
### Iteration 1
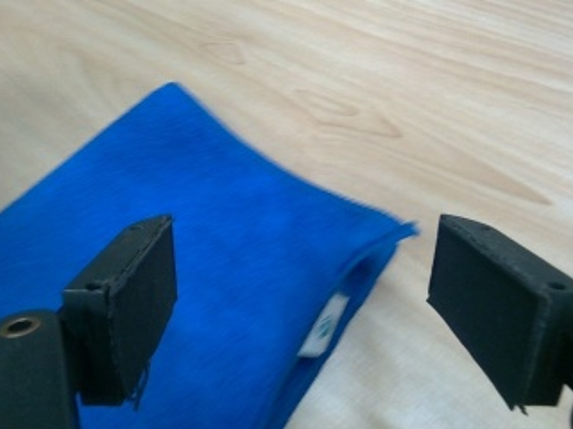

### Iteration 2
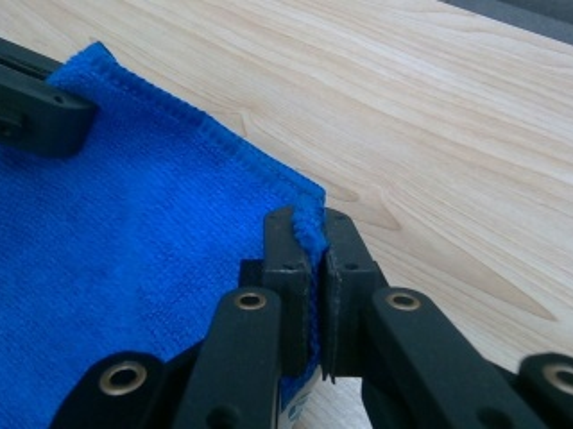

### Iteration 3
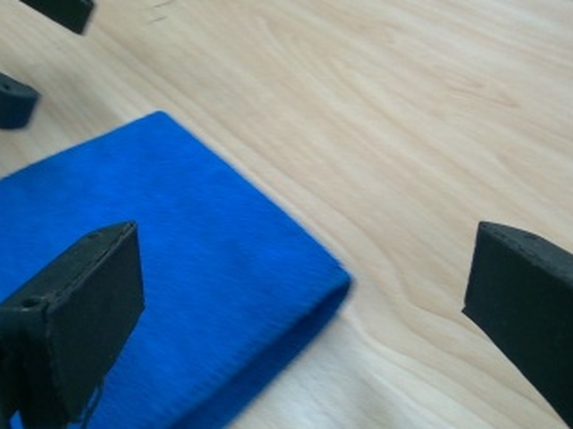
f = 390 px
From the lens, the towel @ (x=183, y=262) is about 14.9 centimetres away.
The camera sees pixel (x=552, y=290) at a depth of 7.3 centimetres.
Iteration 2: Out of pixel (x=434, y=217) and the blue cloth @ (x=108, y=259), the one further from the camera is pixel (x=434, y=217).
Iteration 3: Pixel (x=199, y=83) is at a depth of 26.2 centimetres.
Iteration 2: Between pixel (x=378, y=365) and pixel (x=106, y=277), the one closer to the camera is pixel (x=378, y=365).
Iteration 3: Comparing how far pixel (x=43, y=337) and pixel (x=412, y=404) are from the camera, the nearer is pixel (x=43, y=337).
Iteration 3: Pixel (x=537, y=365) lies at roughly 7.7 centimetres from the camera.
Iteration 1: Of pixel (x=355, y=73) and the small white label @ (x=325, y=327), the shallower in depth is the small white label @ (x=325, y=327).
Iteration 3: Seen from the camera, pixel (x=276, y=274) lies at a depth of 14.4 centimetres.
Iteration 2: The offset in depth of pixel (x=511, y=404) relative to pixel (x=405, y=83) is -19.6 centimetres.
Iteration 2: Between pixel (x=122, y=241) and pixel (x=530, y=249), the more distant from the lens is pixel (x=530, y=249).
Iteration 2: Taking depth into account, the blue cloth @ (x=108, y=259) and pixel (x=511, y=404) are 9.9 centimetres apart.
